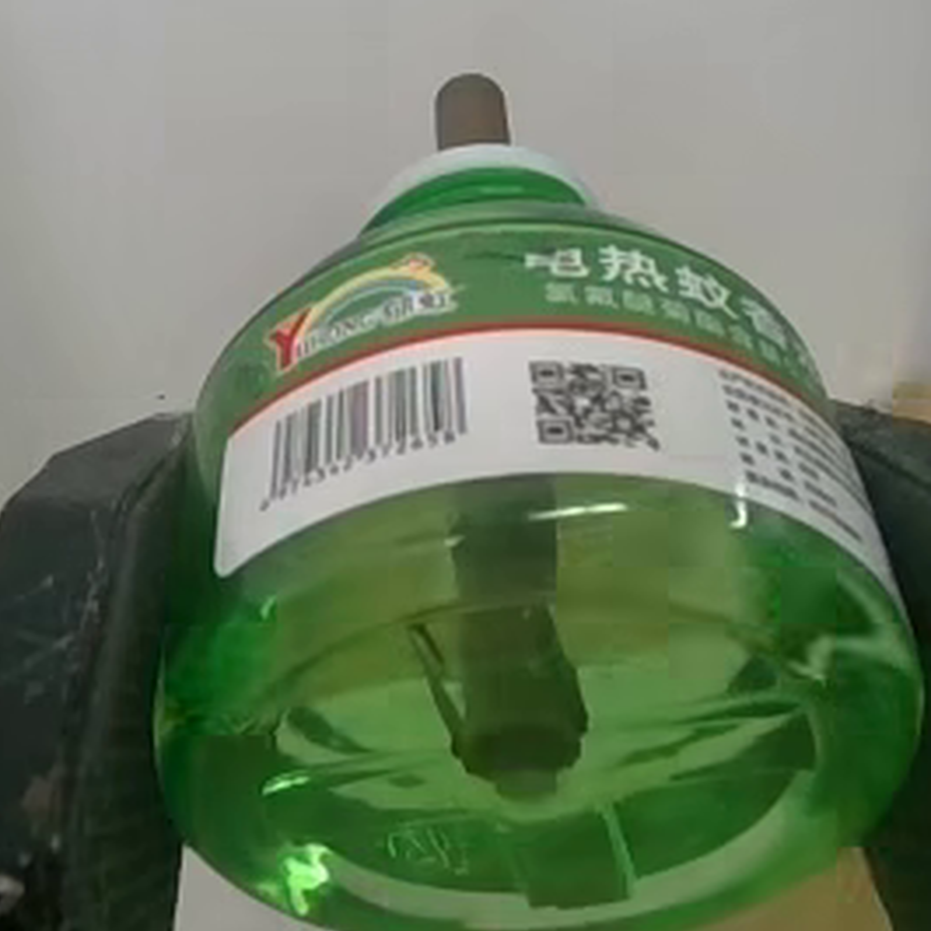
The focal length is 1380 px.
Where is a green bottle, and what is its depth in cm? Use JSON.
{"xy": [540, 659], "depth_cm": 6.9}
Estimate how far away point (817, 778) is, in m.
0.08
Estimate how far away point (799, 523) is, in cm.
6.9
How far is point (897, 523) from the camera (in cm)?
7.8
